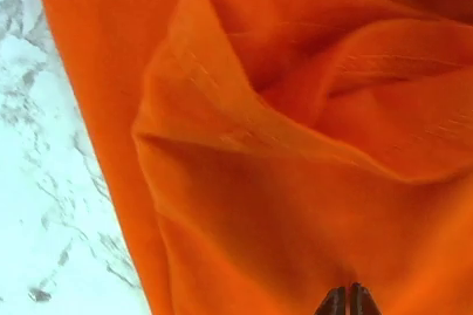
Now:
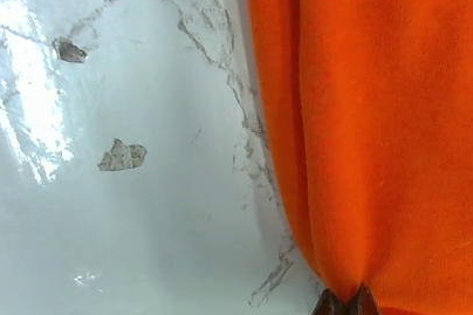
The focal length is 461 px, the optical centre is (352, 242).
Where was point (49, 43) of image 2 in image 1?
[28, 294]
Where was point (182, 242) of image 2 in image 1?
out of view
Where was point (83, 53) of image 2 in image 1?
[49, 295]
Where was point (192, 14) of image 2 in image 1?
[115, 261]
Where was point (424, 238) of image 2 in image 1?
out of view
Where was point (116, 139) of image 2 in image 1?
out of view
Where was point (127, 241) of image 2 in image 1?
out of view
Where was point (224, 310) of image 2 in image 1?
out of view
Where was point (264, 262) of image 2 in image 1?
out of view
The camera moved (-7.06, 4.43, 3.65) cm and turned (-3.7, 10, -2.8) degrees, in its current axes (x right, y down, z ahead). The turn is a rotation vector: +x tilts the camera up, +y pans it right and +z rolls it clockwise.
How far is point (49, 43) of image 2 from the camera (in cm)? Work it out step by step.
Match in image 1: (28, 294)
Lens distortion: too large to triangulate
Estimated depth ≈ 9.6 cm
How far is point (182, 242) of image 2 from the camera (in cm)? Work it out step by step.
Match in image 1: out of view, so can't triangulate
Estimated depth ≈ 12.5 cm
